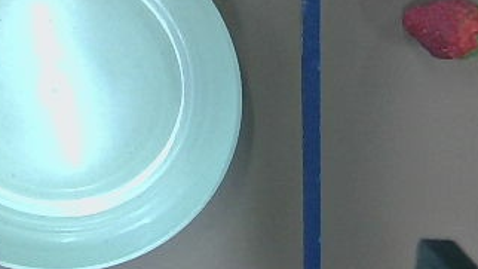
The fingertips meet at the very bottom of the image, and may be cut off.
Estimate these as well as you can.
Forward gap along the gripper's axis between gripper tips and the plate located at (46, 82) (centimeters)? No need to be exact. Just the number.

21

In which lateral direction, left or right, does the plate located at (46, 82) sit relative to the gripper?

left

